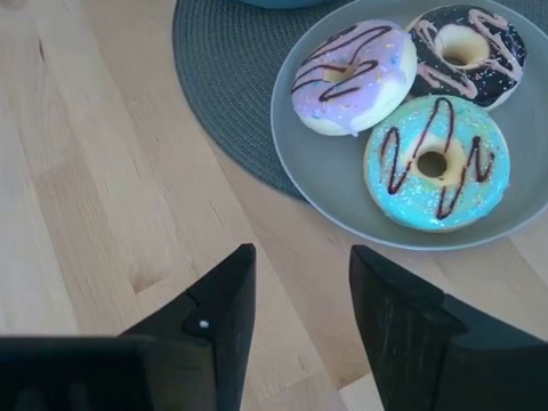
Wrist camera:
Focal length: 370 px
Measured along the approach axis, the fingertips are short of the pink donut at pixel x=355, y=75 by 0.140 meters.
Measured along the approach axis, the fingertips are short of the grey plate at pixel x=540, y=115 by 0.152 meters.
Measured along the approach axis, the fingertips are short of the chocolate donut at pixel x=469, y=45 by 0.172 meters.
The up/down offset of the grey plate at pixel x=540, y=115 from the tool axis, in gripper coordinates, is 0.026 meters up.
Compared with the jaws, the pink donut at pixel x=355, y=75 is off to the right.
